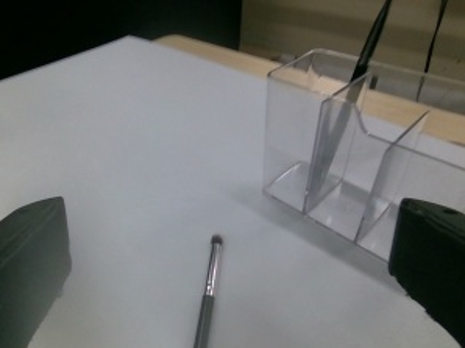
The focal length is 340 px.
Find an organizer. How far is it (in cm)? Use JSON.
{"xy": [353, 155], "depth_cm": 19.9}
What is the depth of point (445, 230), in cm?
7.3
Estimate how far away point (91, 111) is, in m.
0.415
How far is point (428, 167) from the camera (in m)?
0.170
